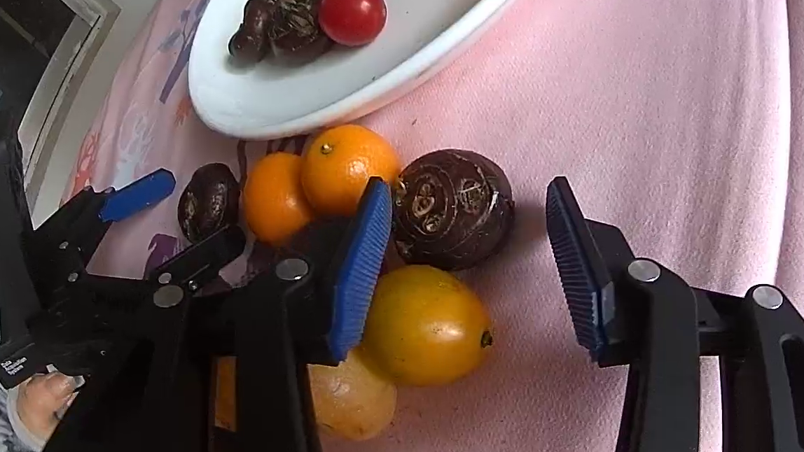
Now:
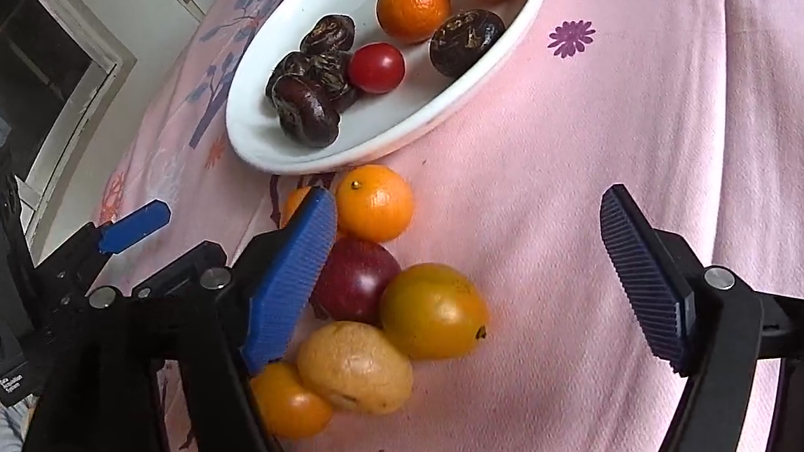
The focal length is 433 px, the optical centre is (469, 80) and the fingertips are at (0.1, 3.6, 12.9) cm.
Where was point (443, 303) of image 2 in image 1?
[432, 315]
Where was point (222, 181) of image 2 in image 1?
[191, 142]
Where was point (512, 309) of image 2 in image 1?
[525, 319]
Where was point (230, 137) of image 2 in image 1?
[192, 94]
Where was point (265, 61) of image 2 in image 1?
[234, 4]
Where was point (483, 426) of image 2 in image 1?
out of view
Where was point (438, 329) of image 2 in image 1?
[426, 345]
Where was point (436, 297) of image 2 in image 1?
[424, 306]
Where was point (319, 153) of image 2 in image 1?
[287, 113]
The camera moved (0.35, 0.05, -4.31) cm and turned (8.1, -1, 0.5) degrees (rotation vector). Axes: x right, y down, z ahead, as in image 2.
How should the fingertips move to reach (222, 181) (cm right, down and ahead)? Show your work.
Same point in image 1: (191, 142)
Lens distortion: too large to triangulate
Depth ≈ 28.9 cm
Right of the camera ≈ -19.2 cm
Down from the camera ≈ 7.9 cm
Offset = (right, down, depth) − fingertips = (-19.2, 7.9, 28.9) − (0.1, 3.6, 12.9) = (-19.3, 4.3, 16.0) cm
Between the fingers? no
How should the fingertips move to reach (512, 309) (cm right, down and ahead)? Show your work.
Same point in image 1: (525, 319)
Lens distortion: large, but it mostly cancels out here
With the camera's turn undone = (525, 319) rotated by (-8.1, 1, -0.5) degrees = (541, 406)
Disparity in y = 406 − 309 = 97 px
Pixels from centre = 406 − 80 = 326 px
Depth = (focal length × move down − pixels from centre × move ahead) ÷ disparity = (433 × 0.05 − 326 × (-4.31)) ÷ 97 = (21.65 − (-1405.06)) ÷ 97 = 1426.71 ÷ 97 = 14.7 cm
Right of the camera ≈ 1.6 cm
Down from the camera ≈ 8.7 cm
Offset = (right, down, depth) − fingertips = (1.6, 8.7, 14.7) − (0.1, 3.6, 12.9) = (1.5, 5.1, 1.8) cm
Between the fingers? no
